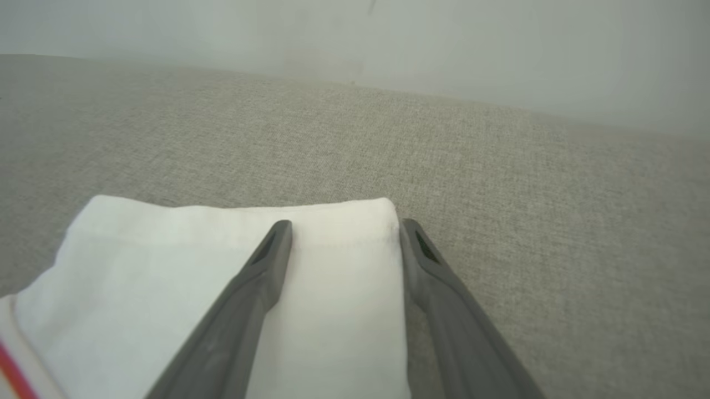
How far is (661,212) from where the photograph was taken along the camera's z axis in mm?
109

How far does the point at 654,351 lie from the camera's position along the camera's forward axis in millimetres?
79

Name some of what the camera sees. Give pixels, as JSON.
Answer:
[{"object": "white sleeve", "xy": [333, 266]}]
